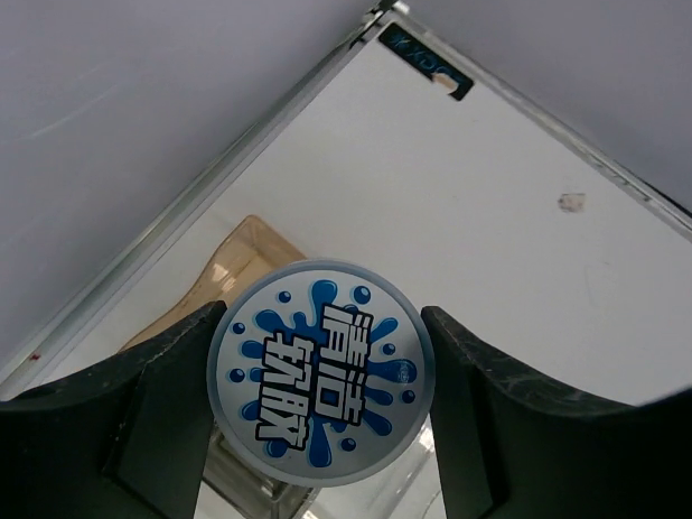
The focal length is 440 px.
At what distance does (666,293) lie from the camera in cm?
44.0

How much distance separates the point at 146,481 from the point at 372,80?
439 mm

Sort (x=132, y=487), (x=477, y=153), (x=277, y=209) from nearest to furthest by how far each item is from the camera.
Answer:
(x=132, y=487), (x=277, y=209), (x=477, y=153)

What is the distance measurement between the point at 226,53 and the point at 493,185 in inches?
10.82

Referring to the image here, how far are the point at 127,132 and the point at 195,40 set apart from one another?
0.081 metres

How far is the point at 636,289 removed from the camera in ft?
1.430

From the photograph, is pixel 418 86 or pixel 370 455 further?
pixel 418 86

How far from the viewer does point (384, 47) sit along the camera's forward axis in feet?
1.533

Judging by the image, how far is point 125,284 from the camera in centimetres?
38.3

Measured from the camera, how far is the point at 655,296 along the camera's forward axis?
0.437m

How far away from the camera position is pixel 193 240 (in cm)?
38.6

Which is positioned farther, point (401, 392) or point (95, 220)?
point (95, 220)

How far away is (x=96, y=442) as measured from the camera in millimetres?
68

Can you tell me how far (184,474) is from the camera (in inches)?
4.11

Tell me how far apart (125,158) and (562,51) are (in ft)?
1.341

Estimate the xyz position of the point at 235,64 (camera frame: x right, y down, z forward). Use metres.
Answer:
(-0.093, -0.164, 0.368)

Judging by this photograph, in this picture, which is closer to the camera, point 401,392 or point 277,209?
point 401,392

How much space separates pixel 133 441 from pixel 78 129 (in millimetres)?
255

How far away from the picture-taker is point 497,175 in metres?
0.446

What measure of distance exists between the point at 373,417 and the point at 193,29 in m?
0.289

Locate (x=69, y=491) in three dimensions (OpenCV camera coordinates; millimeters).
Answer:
(-41, 35, 64)

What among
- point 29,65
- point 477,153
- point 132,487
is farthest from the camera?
point 477,153

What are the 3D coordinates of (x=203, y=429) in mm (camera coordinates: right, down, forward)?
(-39, 47, 119)
